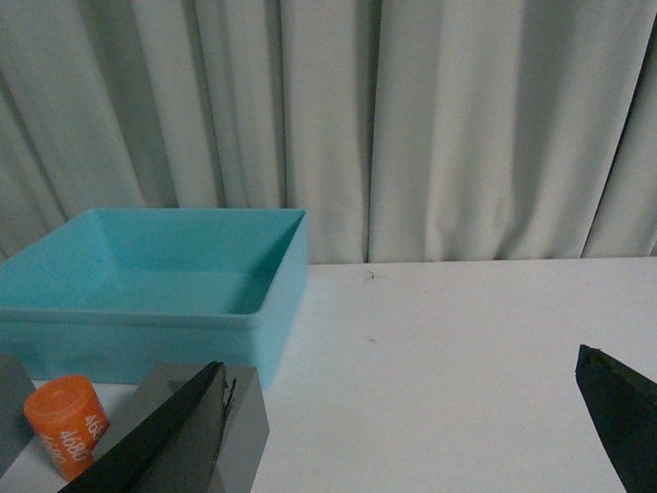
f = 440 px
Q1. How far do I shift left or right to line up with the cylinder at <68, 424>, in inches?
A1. left: 8.6 in

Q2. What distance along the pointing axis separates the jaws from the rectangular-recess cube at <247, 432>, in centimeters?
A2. 15.1 cm

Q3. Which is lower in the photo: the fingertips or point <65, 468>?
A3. point <65, 468>

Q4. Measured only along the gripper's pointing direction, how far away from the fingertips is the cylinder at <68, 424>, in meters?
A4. 0.144 m

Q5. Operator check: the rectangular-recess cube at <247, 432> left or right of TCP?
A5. left

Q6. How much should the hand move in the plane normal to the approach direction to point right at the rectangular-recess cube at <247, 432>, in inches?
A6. left: 3.4 in, then down: 8.2 in

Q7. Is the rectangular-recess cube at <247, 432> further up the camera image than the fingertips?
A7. no

